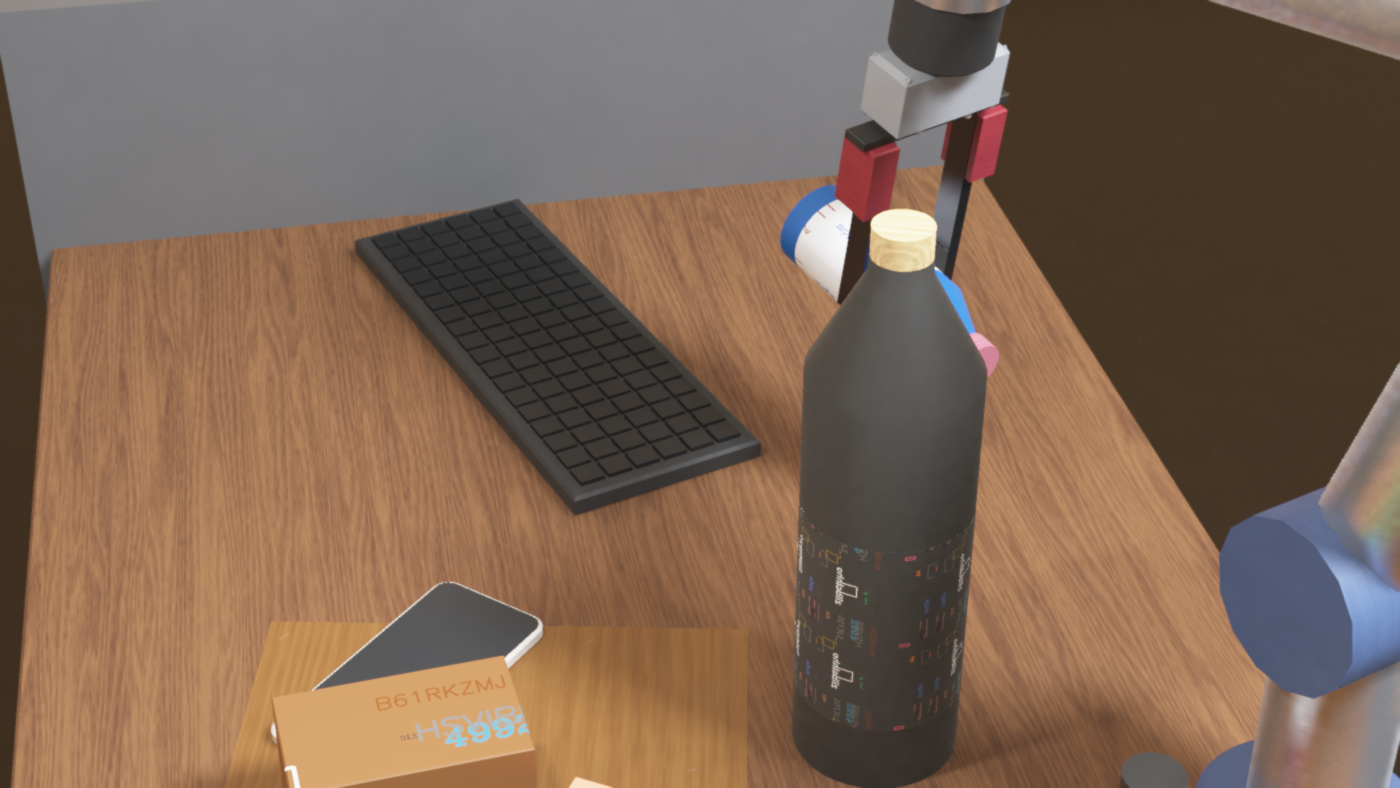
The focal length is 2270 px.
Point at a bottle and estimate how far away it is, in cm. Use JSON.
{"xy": [886, 519], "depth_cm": 108.3}
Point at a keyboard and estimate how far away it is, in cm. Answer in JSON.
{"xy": [555, 356], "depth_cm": 149.3}
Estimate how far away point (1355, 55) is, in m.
3.440
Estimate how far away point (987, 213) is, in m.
1.689
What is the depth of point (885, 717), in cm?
115.2
